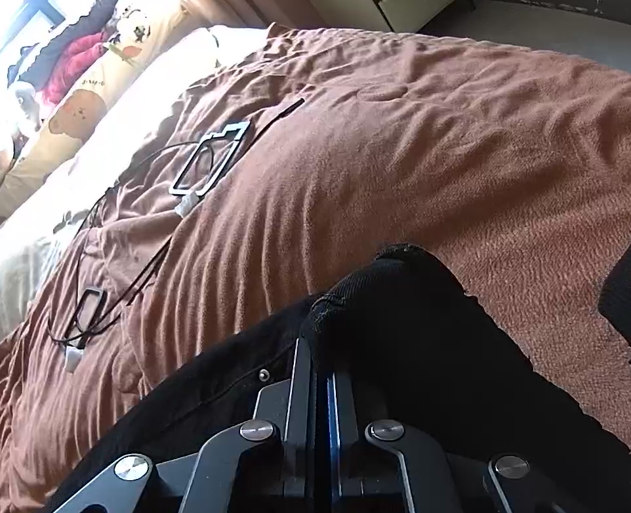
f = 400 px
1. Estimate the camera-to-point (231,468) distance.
2.6 in
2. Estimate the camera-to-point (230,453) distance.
2.8 in
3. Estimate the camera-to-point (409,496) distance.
2.4 in
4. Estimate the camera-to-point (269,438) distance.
3.0 in
